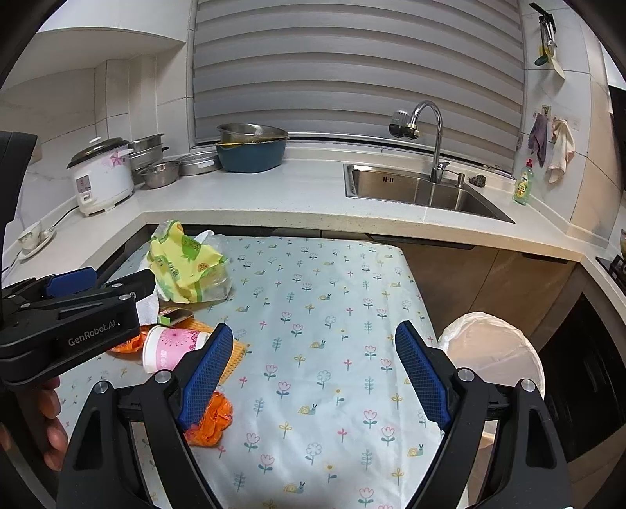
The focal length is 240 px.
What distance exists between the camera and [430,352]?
0.088 metres

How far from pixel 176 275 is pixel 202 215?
263 millimetres

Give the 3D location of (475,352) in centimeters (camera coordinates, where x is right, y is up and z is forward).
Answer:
(34.7, -19.3, 41.5)

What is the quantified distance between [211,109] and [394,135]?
0.845 m

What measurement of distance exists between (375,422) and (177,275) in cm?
34.1

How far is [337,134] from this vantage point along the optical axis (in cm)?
96.9

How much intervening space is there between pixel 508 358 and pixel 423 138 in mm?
969

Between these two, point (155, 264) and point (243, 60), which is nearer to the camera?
point (155, 264)

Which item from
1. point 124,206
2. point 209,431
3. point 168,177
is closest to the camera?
point 209,431

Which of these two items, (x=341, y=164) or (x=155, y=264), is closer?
(x=155, y=264)

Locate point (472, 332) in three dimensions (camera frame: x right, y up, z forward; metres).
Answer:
(0.318, -0.138, 0.399)

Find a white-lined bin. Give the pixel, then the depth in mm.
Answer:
(496,352), 381 mm

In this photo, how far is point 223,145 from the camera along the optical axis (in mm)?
735

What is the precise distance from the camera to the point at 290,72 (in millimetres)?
804

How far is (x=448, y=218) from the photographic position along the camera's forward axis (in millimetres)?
544

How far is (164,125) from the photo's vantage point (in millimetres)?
911

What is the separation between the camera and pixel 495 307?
2.198 ft

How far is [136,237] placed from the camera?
54.0 cm
